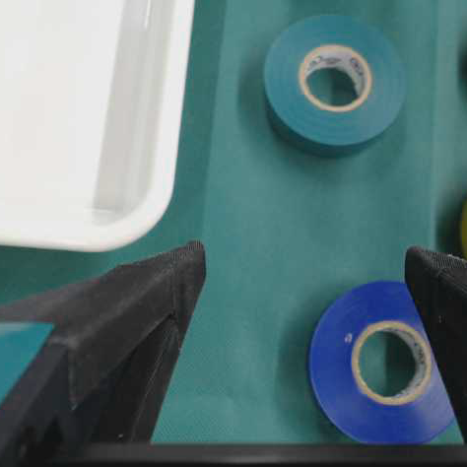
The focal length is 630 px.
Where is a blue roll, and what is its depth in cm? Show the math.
Pixel: (325, 41)
Opposite edges: (266, 93), (405, 76)
Span in the image = sqrt((405 - 266)**2 + (93 - 76)**2) = 140 px
Physical span ~ 7.2 cm
Depth = focal length * physical span / span in the image = 630 * 7.2 / 140 = 32.4 cm
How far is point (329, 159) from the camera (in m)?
0.32
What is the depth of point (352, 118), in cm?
31.1
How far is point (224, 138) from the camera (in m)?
0.32
